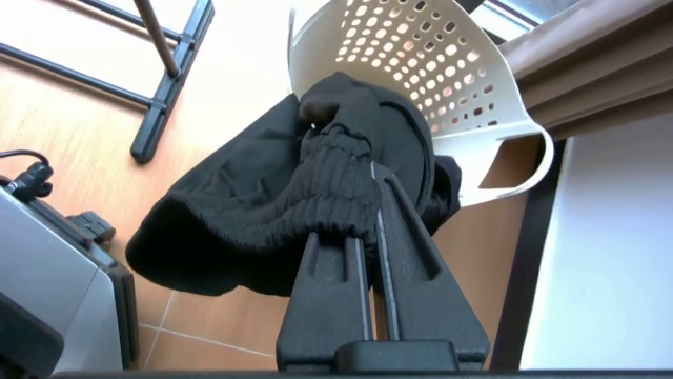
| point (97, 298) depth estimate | 46 centimetres |
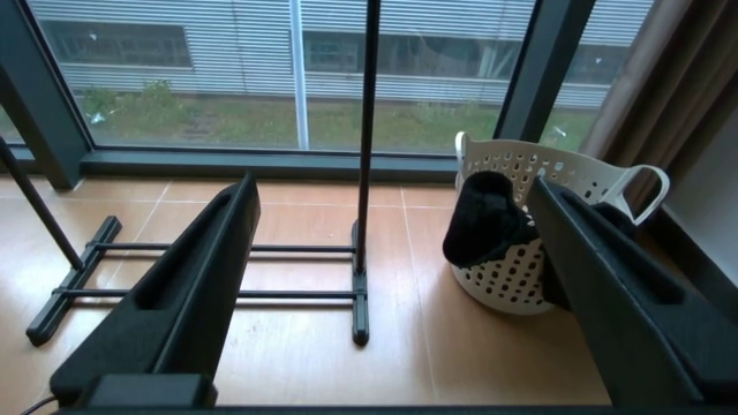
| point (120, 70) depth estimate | 116 centimetres |
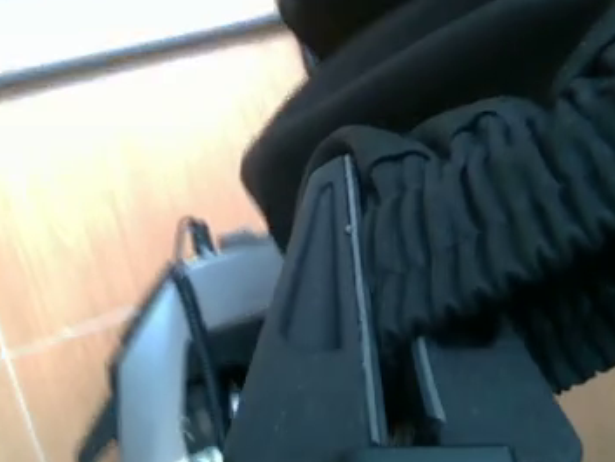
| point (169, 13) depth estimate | 101 centimetres |
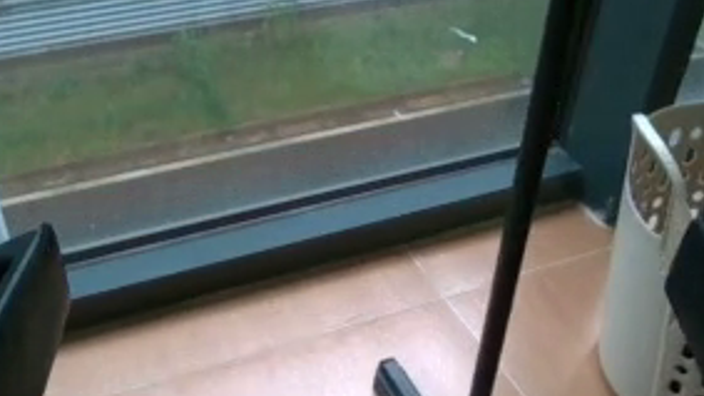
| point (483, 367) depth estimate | 80 centimetres |
